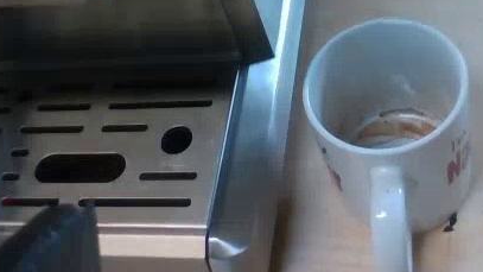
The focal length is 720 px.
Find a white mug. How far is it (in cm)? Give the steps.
Position in the image: (381, 69)
Opposite edges: (361, 23), (437, 226)
Apparent size = √((437 − 361)² + (226 − 23)²) = 217 px
Real size ≈ 12.2 cm
Distance from the camera = focal length × real size / apparent size = 720 × 12.2 / 217 = 40.5 cm
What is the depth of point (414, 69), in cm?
39.6
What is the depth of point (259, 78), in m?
0.432
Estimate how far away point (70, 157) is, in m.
0.429
